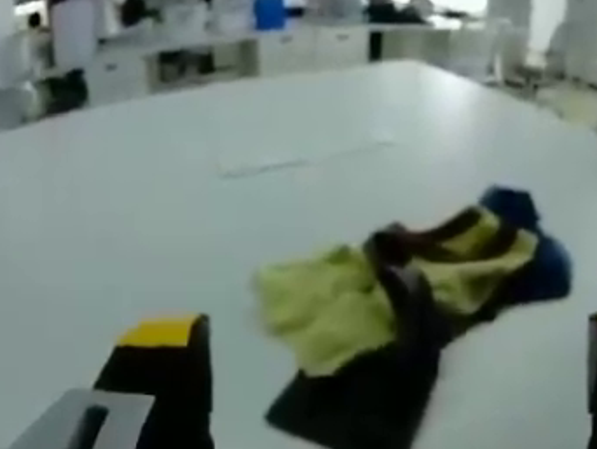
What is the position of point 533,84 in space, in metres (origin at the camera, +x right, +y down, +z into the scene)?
(2.131, -1.264, 2.738)

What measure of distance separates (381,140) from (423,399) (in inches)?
18.47

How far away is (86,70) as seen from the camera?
1882mm

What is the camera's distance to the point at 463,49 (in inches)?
89.18

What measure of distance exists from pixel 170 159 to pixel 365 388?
496 mm

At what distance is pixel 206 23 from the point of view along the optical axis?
7.024ft

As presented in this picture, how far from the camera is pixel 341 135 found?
2.122 ft

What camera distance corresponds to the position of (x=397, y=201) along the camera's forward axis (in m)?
0.453

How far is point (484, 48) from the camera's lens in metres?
2.178

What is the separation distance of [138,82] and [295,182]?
6.625ft

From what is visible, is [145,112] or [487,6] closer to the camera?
[145,112]

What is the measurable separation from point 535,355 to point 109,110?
106.4cm

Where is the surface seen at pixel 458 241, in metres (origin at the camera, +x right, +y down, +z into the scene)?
(0.146, 0.019, 0.321)

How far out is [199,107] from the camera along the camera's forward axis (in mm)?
845

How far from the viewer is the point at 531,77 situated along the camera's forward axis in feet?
8.990

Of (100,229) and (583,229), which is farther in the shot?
(100,229)

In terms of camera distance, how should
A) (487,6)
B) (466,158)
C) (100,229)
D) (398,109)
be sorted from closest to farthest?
(100,229) → (466,158) → (398,109) → (487,6)
